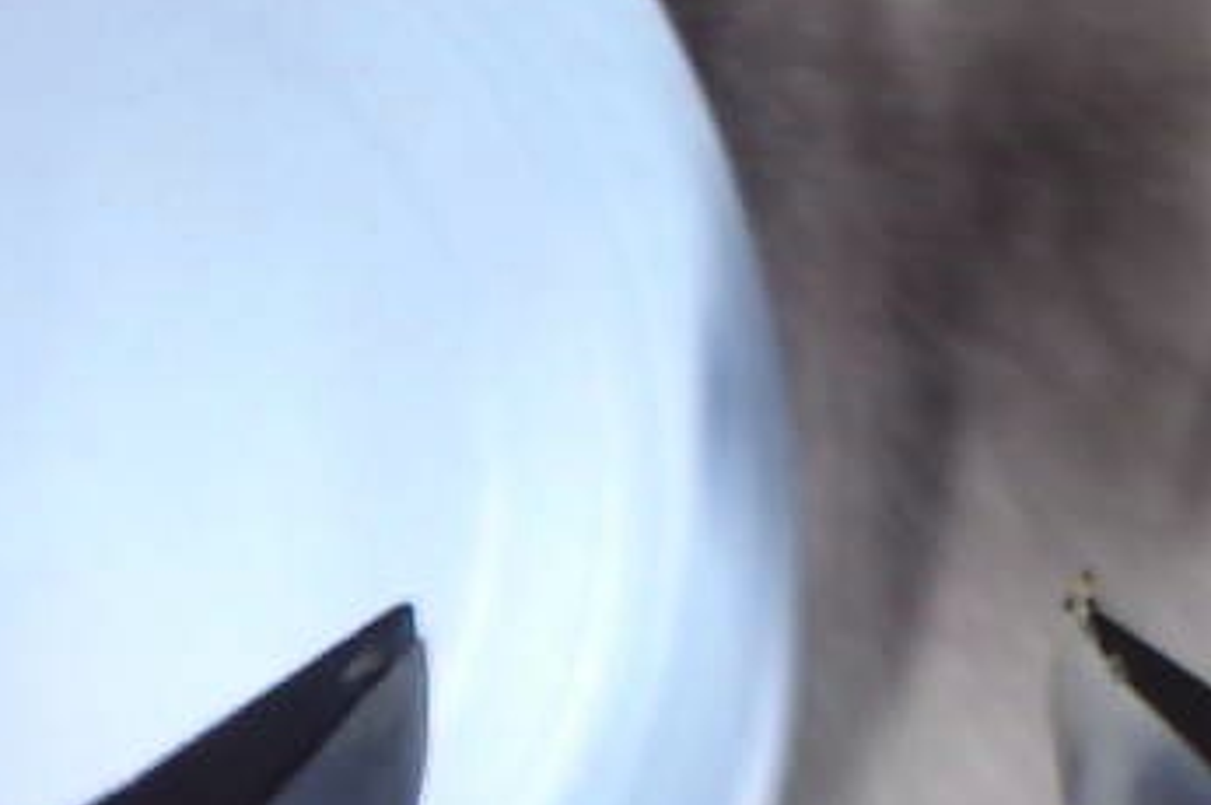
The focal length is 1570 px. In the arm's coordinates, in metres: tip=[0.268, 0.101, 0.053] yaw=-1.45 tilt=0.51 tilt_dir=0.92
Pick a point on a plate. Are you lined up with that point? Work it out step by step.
Plate: pixel (173, 222)
Spot straight below the gripper: (914, 611)
Gap right in the image ~ -0.092 m
Gap up in the image ~ 0.041 m
Image right, in the arm's axes = (cos(yaw), sin(yaw)) = (cos(-1.45), sin(-1.45)) = (0.121, -0.993)
Image up, in the arm's axes = (-sin(yaw), cos(yaw)) = (0.993, 0.121)
Move = gap right * image right + gap up * image up = -0.092 * (0.121, -0.993) + 0.041 * (0.993, 0.121) = (0.030, 0.096) m
Goal = tip + move = (0.268, 0.101) + (0.030, 0.096) = (0.298, 0.197) m
Length of the move = sqrt(0.030**2 + 0.096**2) = 0.101 m
Lined up (within 0.02 m)? 0.101 >= 0.02, so no
